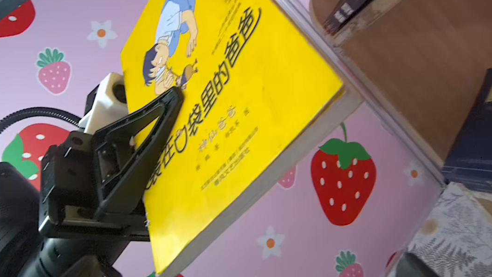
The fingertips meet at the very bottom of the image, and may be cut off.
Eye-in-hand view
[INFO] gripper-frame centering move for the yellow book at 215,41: left: 0.019 m; up: 0.027 m
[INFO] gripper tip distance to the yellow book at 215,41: 0.136 m
